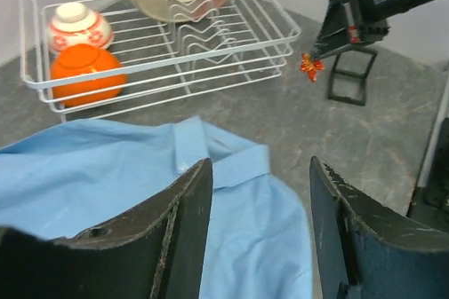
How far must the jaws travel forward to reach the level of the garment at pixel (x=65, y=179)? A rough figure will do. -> 15 cm more.
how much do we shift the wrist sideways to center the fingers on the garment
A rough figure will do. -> Something like 26 cm to the left.
